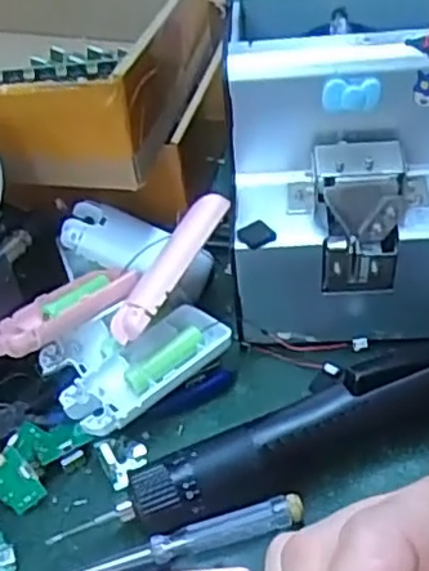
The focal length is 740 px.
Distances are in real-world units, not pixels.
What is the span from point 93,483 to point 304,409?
0.386ft

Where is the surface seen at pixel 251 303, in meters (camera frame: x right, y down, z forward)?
(0.021, 0.011, 0.412)

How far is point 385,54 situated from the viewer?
0.38 metres

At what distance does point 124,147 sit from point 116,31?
202 millimetres

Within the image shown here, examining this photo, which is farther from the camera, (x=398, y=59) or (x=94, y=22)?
(x=94, y=22)

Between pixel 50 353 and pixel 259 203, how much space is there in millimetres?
144

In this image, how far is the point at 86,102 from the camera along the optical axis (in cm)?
40.8

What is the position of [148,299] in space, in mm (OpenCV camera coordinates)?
(-34, 8, 390)

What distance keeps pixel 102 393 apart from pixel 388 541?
26.4 cm

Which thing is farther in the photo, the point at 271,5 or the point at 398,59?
the point at 271,5

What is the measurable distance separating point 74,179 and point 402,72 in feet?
0.63

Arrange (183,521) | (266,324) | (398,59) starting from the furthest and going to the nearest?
(266,324), (398,59), (183,521)

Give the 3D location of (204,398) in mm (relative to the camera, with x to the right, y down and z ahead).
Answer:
(-6, 64, 411)

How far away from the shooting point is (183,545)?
1.117 ft

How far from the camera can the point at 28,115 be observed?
16.30 inches

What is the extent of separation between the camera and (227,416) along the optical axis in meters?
0.40

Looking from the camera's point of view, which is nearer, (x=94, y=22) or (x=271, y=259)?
(x=271, y=259)

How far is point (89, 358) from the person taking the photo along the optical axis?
42.4cm

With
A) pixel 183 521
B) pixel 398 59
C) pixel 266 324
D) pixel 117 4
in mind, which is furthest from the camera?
pixel 117 4

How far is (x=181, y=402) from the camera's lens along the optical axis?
0.41 meters

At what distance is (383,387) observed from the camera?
0.36m

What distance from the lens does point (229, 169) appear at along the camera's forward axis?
41.5 cm
